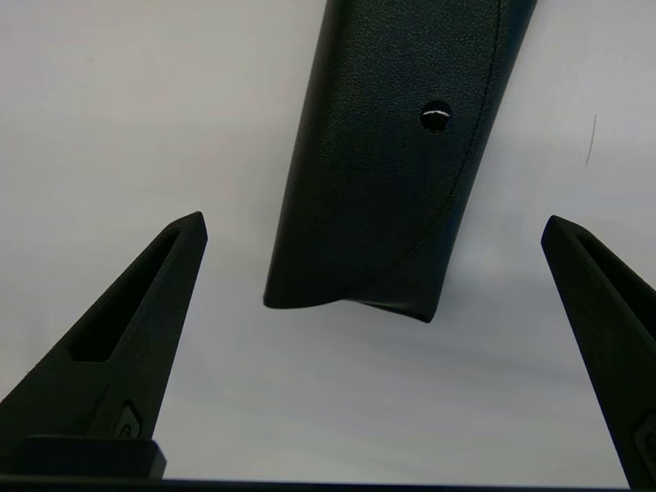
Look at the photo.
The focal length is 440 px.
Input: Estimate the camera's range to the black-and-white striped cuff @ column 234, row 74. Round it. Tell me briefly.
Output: No black-and-white striped cuff in view, so I can't say.
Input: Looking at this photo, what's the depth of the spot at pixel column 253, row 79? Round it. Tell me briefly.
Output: The spot at pixel column 253, row 79 sits about 21 cm away.
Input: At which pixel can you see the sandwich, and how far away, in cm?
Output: This image doesn't seem to have a sandwich in it.
